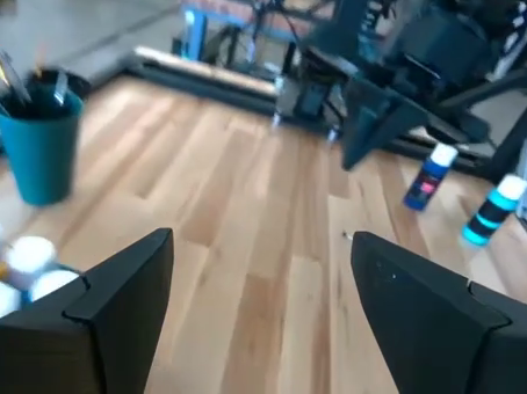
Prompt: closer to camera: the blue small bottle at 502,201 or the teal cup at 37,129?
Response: The teal cup

